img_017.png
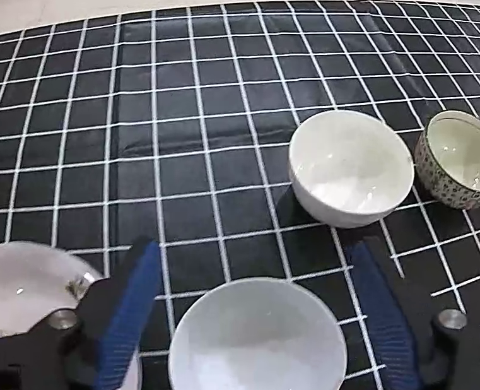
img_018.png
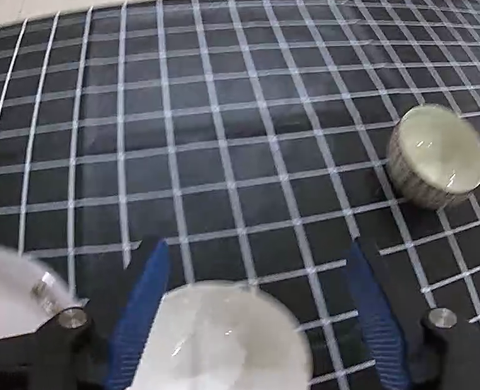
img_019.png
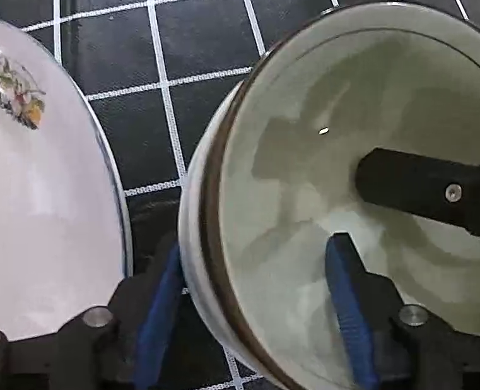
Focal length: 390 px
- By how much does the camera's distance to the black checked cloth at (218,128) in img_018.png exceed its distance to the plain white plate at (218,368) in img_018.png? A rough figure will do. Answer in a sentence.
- The gap is 12 cm.
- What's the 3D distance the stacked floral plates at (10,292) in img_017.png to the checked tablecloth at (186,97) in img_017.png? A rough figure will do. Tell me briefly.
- Looks like 27 cm.
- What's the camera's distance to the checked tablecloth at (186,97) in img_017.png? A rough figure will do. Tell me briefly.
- 42 cm or so.
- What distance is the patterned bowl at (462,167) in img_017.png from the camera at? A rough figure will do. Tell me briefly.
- Roughly 38 cm.
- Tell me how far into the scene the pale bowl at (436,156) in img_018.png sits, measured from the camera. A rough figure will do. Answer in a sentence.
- It's 38 cm away.
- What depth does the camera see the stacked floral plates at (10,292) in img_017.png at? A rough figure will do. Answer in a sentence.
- I'd say 26 cm.
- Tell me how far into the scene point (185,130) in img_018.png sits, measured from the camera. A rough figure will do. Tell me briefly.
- 38 cm or so.
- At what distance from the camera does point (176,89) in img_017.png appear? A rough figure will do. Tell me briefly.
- Maybe 42 cm.
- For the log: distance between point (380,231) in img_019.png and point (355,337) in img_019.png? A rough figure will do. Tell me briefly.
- About 6 cm apart.
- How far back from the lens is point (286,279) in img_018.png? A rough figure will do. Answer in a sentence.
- It's about 32 cm away.
